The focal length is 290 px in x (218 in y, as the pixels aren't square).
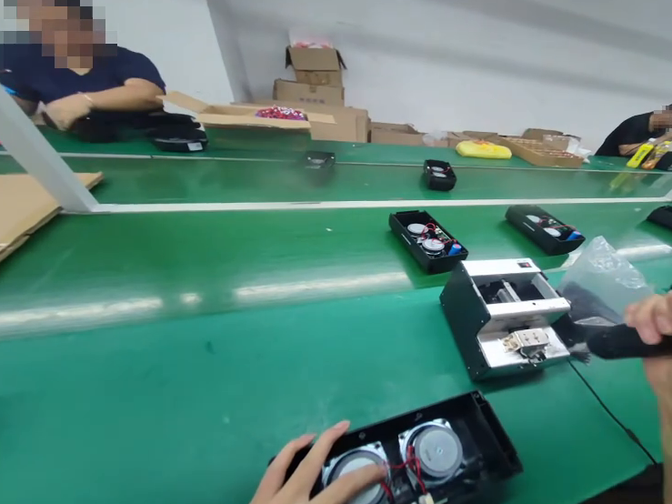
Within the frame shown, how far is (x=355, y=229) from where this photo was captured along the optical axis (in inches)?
28.27

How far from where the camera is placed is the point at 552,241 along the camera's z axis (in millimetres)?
631

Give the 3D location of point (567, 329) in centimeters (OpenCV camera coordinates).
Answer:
(35.9, 16.5, 37.3)

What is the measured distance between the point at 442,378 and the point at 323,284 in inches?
12.09

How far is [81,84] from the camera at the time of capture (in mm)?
1308

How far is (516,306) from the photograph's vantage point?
323 mm

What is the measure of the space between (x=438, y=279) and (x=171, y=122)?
1.298 meters

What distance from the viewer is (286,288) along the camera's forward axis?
591 mm

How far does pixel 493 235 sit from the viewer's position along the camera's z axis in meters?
0.667

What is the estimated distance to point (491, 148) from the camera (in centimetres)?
122.0

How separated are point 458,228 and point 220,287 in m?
0.531

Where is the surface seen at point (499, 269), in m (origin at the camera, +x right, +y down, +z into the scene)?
(0.240, 0.035, 0.379)

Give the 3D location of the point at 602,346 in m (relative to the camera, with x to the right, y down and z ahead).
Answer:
(0.227, 0.111, 0.197)

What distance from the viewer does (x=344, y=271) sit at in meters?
0.618

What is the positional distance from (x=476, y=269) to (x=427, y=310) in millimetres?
157

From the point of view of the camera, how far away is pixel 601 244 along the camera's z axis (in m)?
0.347
